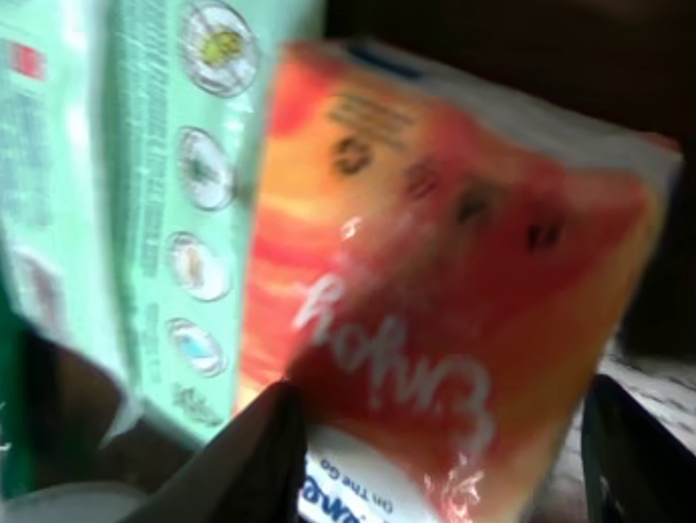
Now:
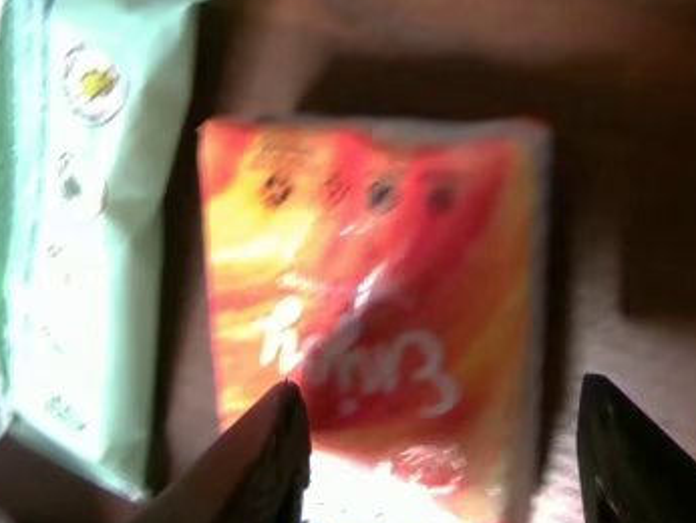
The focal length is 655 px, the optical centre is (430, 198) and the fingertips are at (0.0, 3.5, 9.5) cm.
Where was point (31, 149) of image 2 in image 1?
[150, 123]
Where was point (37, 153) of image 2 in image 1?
[157, 127]
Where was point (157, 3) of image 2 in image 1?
out of view
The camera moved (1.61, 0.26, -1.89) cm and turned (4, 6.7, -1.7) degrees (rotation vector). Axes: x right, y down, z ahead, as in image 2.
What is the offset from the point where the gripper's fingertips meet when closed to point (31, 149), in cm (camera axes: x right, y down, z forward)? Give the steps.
In image 1: (150, 123)
Lens distortion: small, but the shift is too small to rely on once the turn is undone
Depth by eye ≈ 11.8 cm
Right of the camera = (x - centre x) · depth / focal length = (31 - 430) · 11.8 / 655 = -7.2 cm
Down from the camera = (y - centre y) · depth / focal length = (149 - 198) · 11.8 / 655 = -0.9 cm
From the fingertips = (right, down, depth) - fingertips = (-7.2, -0.9, 11.8) - (0.0, 3.5, 9.5) = (-7.2, -4.4, 2.3) cm
Between the fingers? no
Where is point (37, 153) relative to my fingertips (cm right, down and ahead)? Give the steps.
In image 1: (157, 127)
Lens distortion: small
With the camera's turn undone = (157, 127) rotated by (-4, -6.7, 1.7) degrees = (66, 161)
Shift in x = 66 - 37 = 29 px
Pixels from centre = 66 - 430 = -364 px
Depth = (focal length · move right - pixels from centre · move ahead) / shift = (655 · 1.61 - (-364) · (-1.89)) / 29 = (1054.55 - 687.96) / 29 = 366.59 / 29 = 12.6 cm
Right of the camera = (x - centre x) · depth / focal length = (37 - 430) · 12.6 / 655 = -7.6 cm
Down from the camera = (y - centre y) · depth / focal length = (153 - 198) · 12.6 / 655 = -0.9 cm
From the fingertips = (right, down, depth) - fingertips = (-7.6, -0.9, 12.6) - (0.0, 3.5, 9.5) = (-7.6, -4.4, 3.1) cm
Between the fingers? no
